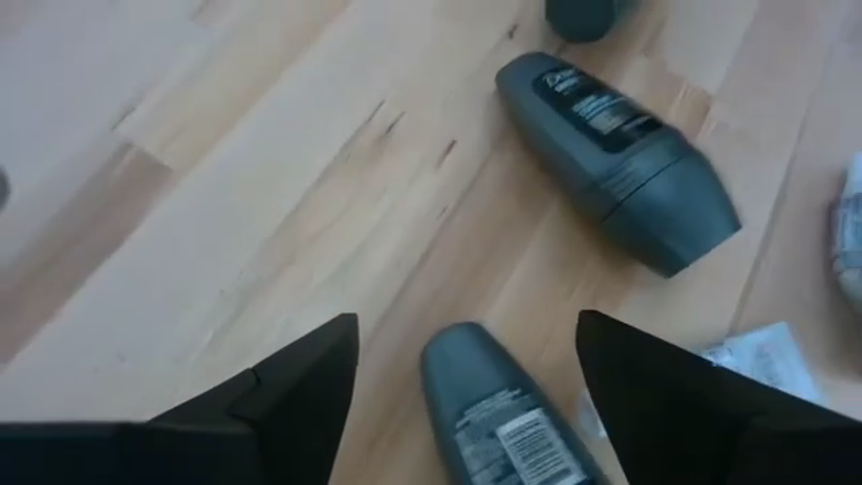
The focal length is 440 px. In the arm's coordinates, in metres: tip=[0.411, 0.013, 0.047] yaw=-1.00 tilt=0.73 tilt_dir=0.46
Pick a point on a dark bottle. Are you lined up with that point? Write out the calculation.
Dark bottle: at (505, 418)
Spot straight below the gripper: (451, 348)
Error right in the picture: about 0.015 m
Error up in the picture: about -0.023 m
Picture right, in the arm's axes = (cos(yaw), sin(yaw)) = (cos(-1.00), sin(-1.00)) = (0.540, -0.841)
Picture up, in the arm's axes = (-sin(yaw), cos(yaw)) = (0.841, 0.540)
Move = error right * picture right + error up * picture up = 0.015 * (0.540, -0.841) + (-0.023) * (0.841, 0.540) = (-0.011, -0.025) m
New position = tip + move = (0.411, 0.013) + (-0.011, -0.025) = (0.400, -0.012) m
Distance to move = sqrt((-0.011)^2 + (-0.025)^2) = 0.027 m
Lined up (within 0.02 m)? 0.027 >= 0.02, so no
